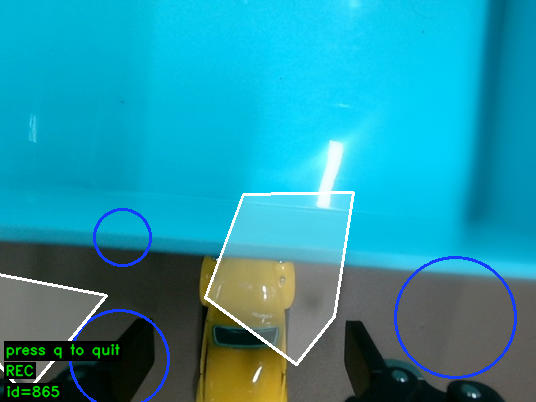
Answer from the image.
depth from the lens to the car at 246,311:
6 inches
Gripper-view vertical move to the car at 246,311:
Up
